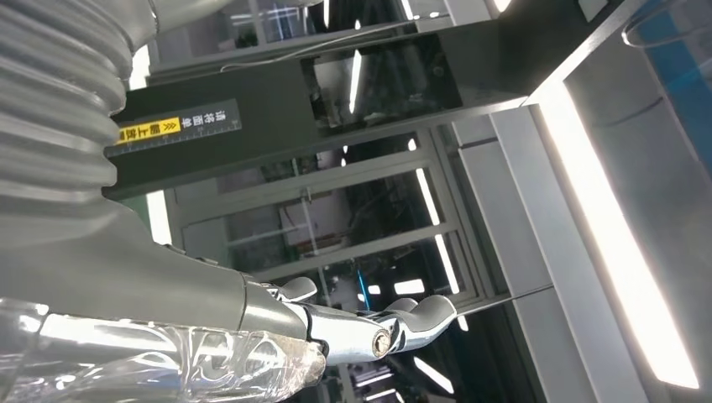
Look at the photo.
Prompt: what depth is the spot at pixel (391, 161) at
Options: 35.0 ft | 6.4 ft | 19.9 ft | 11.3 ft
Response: 11.3 ft

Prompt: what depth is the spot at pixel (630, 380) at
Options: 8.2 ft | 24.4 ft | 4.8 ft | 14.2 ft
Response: 8.2 ft

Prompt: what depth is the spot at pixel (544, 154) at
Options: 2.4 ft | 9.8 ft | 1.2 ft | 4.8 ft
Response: 9.8 ft

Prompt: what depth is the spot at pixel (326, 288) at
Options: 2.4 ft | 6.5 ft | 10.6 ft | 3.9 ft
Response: 10.6 ft

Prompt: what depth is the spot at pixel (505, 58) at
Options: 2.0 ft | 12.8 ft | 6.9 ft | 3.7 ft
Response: 2.0 ft

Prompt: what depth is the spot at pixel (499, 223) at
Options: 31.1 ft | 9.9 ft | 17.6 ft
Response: 9.9 ft

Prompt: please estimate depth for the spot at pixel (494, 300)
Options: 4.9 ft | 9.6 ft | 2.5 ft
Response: 9.6 ft

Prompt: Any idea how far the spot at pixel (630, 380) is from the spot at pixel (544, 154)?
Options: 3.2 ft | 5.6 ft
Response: 5.6 ft

